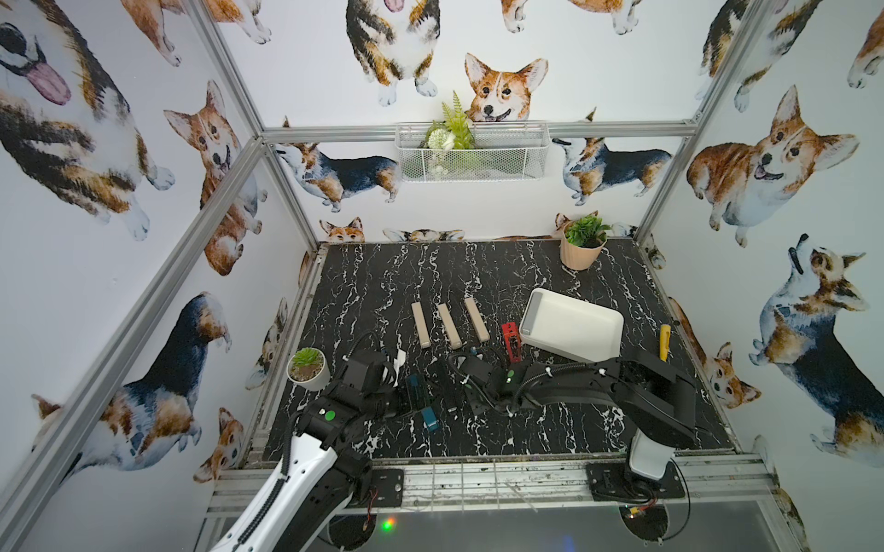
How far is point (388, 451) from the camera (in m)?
0.806
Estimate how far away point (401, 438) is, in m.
0.828
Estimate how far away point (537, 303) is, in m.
1.037
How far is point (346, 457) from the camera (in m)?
0.675
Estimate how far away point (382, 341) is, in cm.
99.0
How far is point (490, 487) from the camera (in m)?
0.761
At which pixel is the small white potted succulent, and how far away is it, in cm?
(308, 368), 84.8 cm
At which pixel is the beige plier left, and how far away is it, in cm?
(423, 329), 98.3 cm
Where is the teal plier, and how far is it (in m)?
(431, 421), 0.824 m
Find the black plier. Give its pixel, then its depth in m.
(451, 399), 0.880 m
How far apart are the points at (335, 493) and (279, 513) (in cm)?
17.6
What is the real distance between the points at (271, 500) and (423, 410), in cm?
27.4
